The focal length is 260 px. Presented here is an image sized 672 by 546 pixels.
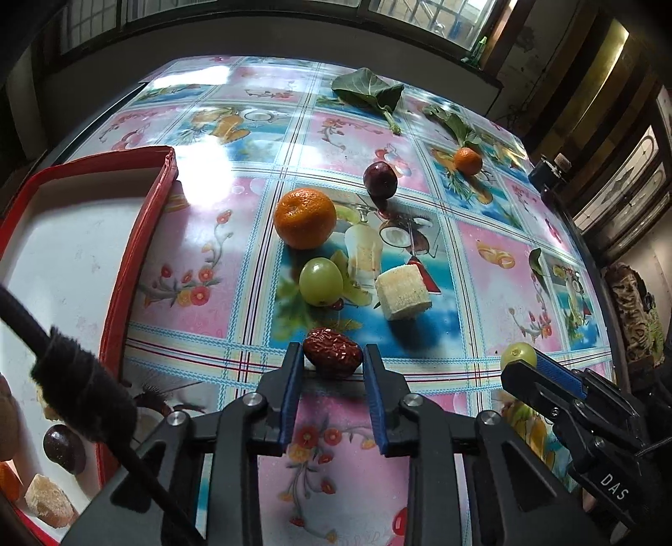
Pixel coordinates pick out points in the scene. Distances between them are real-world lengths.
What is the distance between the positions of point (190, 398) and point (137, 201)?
148mm

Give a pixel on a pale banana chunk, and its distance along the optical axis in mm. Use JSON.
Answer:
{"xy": [402, 293], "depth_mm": 135}

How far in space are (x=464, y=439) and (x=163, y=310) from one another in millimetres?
152

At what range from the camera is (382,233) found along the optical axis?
183 millimetres

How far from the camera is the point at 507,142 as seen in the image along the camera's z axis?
39.2cm

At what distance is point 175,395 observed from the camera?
10.3 cm

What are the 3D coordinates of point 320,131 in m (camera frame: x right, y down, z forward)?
(-0.013, -0.160, 0.239)

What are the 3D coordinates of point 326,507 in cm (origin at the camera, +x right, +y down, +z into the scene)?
(-0.3, 11.0, 9.2)

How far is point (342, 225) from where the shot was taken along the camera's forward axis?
0.586 feet

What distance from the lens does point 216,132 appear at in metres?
0.209

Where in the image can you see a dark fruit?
[64,447]

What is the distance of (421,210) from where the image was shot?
0.208m

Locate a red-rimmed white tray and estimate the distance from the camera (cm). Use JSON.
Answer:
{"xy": [138, 235], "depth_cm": 10.8}

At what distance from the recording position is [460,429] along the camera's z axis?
66 millimetres

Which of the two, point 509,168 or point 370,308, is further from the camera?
point 509,168

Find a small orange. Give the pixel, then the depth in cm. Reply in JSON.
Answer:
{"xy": [467, 161], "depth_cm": 25.2}

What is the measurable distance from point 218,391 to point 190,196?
0.138 m

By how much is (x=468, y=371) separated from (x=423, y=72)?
1.298 metres

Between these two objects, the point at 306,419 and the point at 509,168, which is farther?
the point at 509,168

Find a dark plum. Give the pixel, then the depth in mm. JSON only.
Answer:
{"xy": [380, 180], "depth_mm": 184}

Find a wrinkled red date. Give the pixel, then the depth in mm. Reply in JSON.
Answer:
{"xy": [332, 352], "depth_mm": 114}

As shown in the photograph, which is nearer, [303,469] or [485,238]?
[303,469]

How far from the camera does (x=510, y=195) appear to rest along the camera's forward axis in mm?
288
